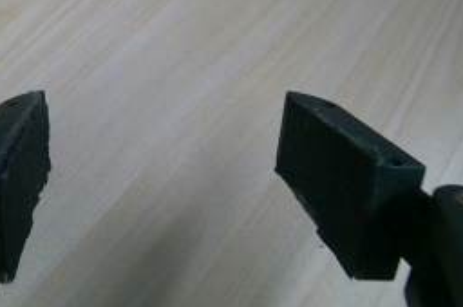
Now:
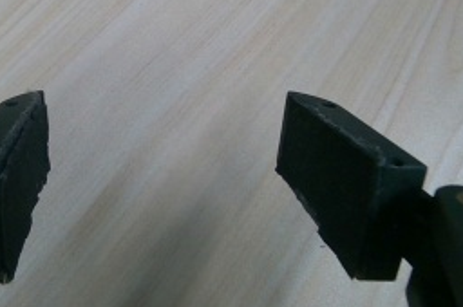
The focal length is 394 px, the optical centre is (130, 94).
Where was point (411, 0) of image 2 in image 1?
[419, 17]
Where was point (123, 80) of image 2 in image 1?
[150, 83]
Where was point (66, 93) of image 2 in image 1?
[96, 93]
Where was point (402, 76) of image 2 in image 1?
[411, 87]
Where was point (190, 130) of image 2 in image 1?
[213, 131]
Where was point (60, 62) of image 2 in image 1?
[91, 64]
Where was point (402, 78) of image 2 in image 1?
[411, 88]
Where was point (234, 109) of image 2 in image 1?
[253, 112]
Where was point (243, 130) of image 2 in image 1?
[262, 132]
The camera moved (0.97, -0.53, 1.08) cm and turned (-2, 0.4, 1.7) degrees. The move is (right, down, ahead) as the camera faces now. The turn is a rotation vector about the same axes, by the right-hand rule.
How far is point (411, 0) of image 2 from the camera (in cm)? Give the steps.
Same point in image 1: (419, 17)
Lens distortion: small
Without the rotation = (419, 17) rotated by (2, -0.4, -1.7) degrees = (414, -6)
Parallax in y = -6 - 0 = -6 px, too small to triangulate
Depth ~ 16.8 cm
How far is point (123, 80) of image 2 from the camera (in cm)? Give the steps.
Same point in image 1: (150, 83)
Lens distortion: small
Without the rotation = (150, 83) rotated by (2, -0.4, -1.7) degrees = (147, 69)
Parallax in x = 147 - 123 = 24 px
Pixels from centre = 147 - 130 = 17 px
Depth = (focal length * move right - pixels from centre * move ahead) / parallax = (394 * 0.97 - 17 * 1.08) / 24 = (382.18 - 18.36) / 24 = 363.82 / 24 = 15.2 cm
